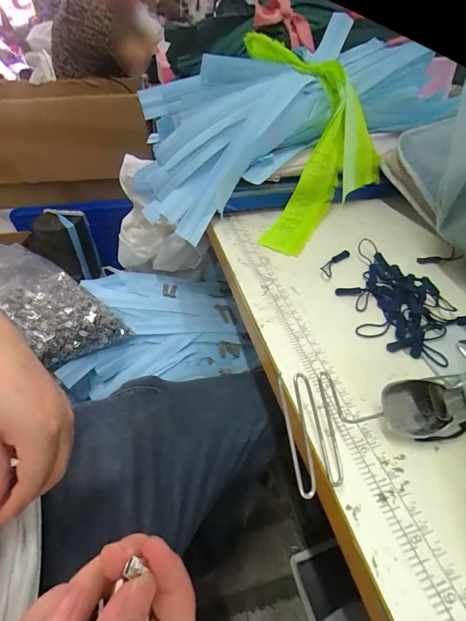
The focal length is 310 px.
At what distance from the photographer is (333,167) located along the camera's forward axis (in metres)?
0.420

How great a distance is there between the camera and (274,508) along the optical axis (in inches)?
31.26

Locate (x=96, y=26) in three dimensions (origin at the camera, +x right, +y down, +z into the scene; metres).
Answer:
(-0.457, -0.949, 1.030)

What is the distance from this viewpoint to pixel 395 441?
0.217 metres

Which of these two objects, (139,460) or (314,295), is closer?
(314,295)

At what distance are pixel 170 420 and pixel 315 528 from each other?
1.930 ft

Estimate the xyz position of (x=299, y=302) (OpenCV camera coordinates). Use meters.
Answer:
(0.067, -0.008, 0.314)

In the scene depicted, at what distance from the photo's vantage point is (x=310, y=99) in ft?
1.394

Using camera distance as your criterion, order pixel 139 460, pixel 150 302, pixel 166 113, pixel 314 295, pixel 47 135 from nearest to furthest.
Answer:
pixel 314 295 → pixel 139 460 → pixel 166 113 → pixel 150 302 → pixel 47 135

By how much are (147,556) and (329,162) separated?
0.452 m

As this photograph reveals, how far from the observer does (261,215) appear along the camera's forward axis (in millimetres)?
429

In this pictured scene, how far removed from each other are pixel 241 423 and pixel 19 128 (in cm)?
92.0

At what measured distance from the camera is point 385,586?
16.5 centimetres

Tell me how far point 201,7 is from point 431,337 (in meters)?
1.181

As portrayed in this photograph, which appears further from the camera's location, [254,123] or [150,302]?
[150,302]

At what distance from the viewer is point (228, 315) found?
0.602 meters

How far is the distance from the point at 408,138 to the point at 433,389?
356mm

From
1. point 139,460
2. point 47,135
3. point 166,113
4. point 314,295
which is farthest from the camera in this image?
point 47,135

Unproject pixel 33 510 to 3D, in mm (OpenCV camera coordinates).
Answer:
(-180, 180, 278)

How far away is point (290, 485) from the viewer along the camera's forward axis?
816 mm

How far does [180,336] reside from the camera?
581 mm

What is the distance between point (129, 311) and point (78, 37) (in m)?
1.115
